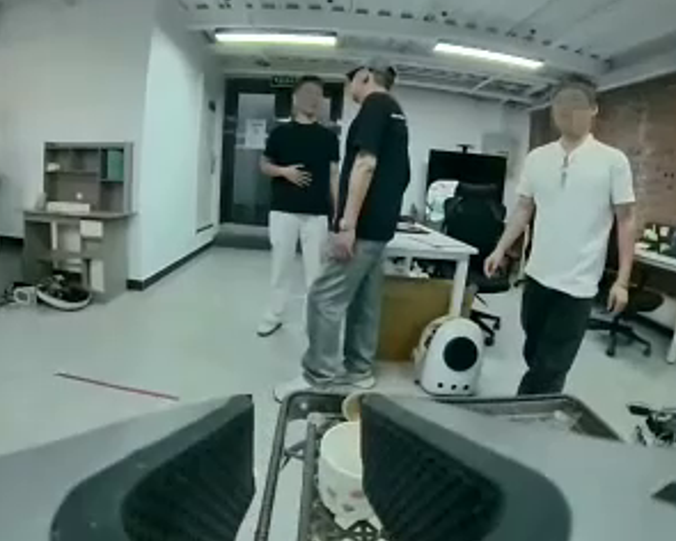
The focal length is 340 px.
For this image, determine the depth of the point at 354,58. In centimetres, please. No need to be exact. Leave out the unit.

378

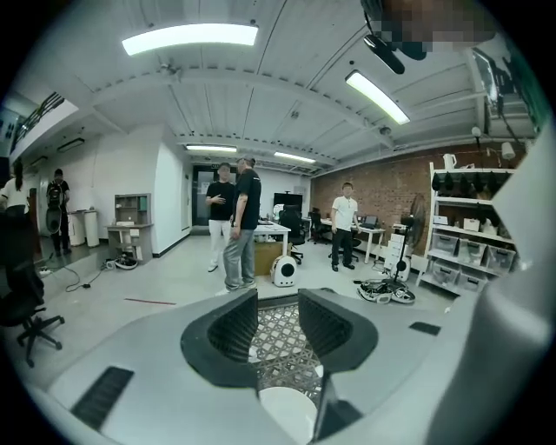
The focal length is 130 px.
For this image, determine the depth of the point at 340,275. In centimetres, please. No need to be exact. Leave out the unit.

198

